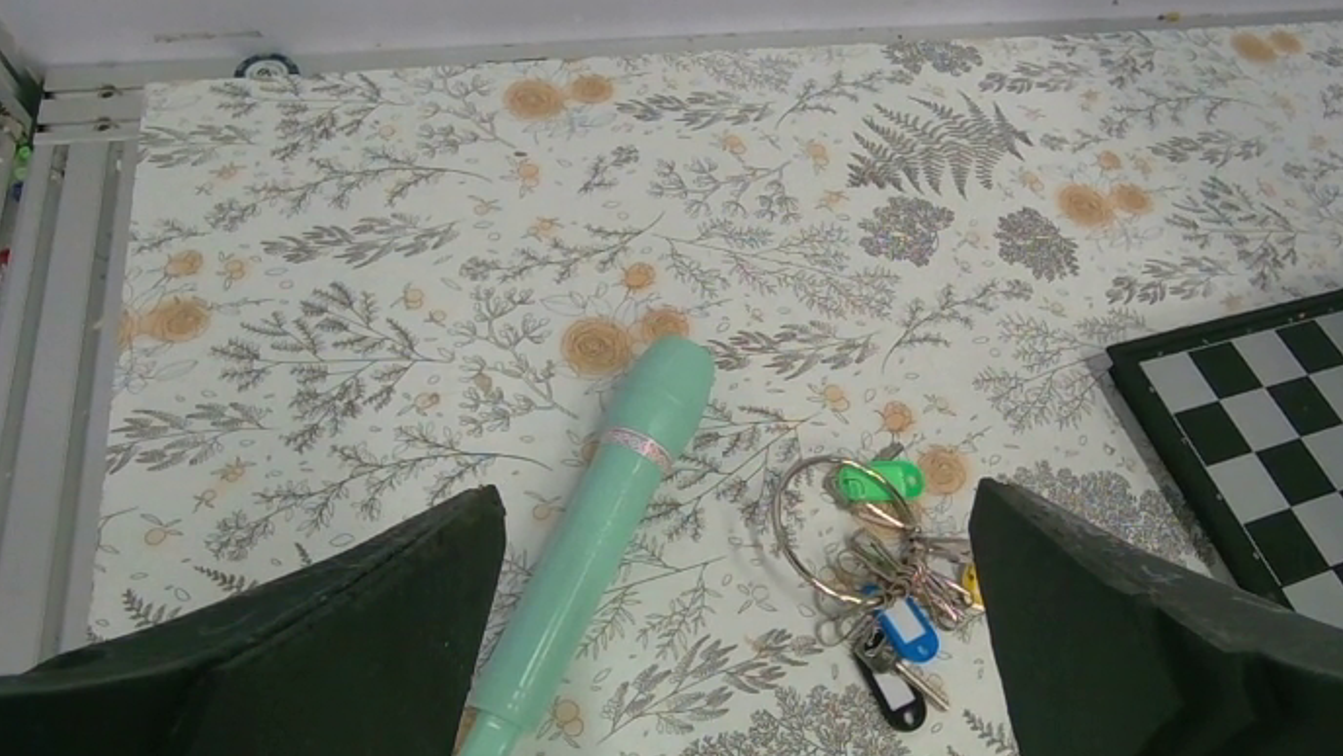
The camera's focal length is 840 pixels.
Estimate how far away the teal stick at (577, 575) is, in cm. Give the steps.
Actual size ~ 3.2 cm
Endpoints: (541, 557), (604, 590)
Size in pixels = sqrt((604 - 541)**2 + (590 - 557)**2) = 71 px
Depth = focal length * actual size / size in pixels = 840 * 3.2 / 71 = 37.9 cm
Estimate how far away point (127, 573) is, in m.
0.378
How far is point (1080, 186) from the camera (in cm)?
59.9
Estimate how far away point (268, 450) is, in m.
0.416
